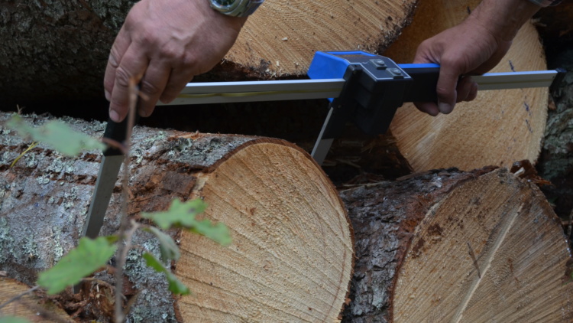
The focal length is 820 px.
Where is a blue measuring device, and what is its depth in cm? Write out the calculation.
Location: (355, 91)
Edges: (169, 103), (563, 73)
Apparent size = sqrt((563 - 169)^2 + (103 - 73)^2) = 395 px
Real size ≈ 53.8 cm
Distance = focal length * real size / apparent size = 820 * 53.8 / 395 = 111.7 cm
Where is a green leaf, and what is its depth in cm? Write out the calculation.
Location: (56, 136)
Edges: (6, 122), (104, 148)
Apparent size = sqrt((104 - 6)^2 + (148 - 122)^2) = 101 px
Real size ≈ 8.7 cm
Distance = focal length * real size / apparent size = 820 * 8.7 / 101 = 70.6 cm
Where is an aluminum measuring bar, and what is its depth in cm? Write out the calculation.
Location: (328, 89)
Edges: (157, 104), (555, 76)
Apparent size = sqrt((555 - 157)^2 + (104 - 76)^2) = 399 px
Real size ≈ 52.9 cm
Distance = focal length * real size / apparent size = 820 * 52.9 / 399 = 108.7 cm
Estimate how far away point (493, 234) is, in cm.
116.7
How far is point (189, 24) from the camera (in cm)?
92.2
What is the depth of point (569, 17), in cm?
158.5
